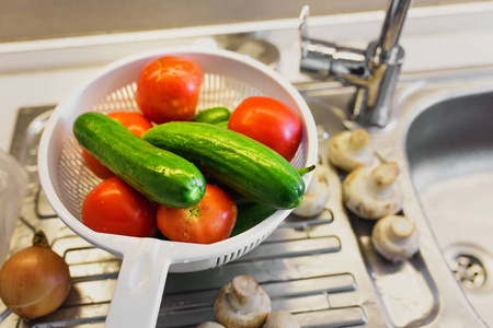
Camera-to-sink drain located at (468, 271) range? [metres] Round it.
Answer:
0.74
does the faucet handle located at (313, 49) sit closer to the lens than the red tomato located at (201, 219) does
Return a boolean.
Answer:
False
What distance separates the white button mushroom located at (373, 191) from the camera? [metres] Round it.
Answer:
0.68
From the viewpoint of this shot, is the green cucumber located at (233, 161) under 0.3 m away? Return a boolean.
Answer:
False
Of the spot at (448, 47) and the spot at (343, 163), which sits deeper in the scene?
Answer:
spot at (448, 47)
